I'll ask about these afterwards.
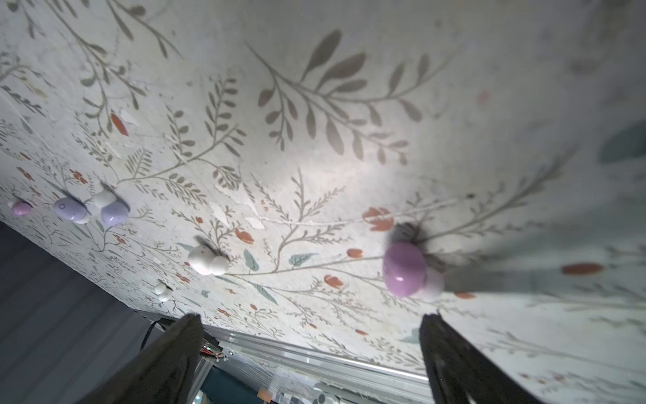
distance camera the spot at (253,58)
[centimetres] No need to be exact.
7 centimeters
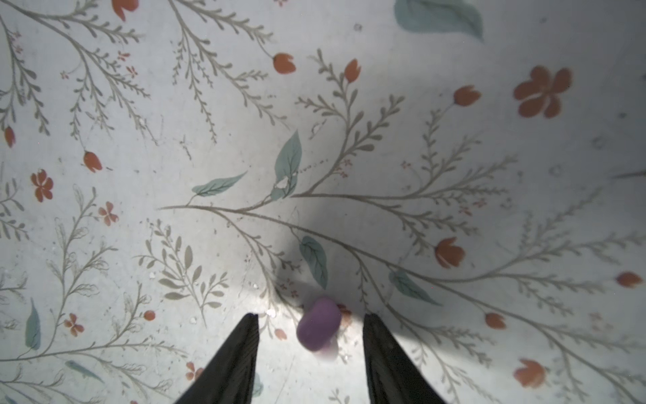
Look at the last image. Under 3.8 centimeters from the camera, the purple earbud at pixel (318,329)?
no
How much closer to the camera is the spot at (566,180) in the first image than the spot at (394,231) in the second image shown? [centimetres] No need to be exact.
4 centimeters
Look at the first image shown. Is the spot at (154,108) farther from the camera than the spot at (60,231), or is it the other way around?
the spot at (60,231)
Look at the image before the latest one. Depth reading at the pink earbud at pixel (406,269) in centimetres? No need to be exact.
8 centimeters
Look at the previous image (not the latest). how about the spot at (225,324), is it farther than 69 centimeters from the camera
no
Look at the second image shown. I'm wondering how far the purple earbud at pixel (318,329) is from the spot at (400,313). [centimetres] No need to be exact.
4 centimeters
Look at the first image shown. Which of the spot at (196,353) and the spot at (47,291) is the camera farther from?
the spot at (47,291)
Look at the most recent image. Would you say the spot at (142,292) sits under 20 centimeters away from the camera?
yes
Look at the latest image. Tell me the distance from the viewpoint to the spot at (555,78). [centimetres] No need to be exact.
7 centimeters
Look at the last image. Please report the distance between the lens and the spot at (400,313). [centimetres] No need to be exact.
10 centimeters
